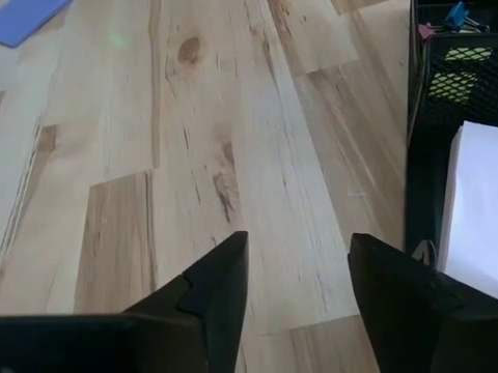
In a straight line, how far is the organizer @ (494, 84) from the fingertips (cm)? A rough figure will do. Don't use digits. Ten centimetres.
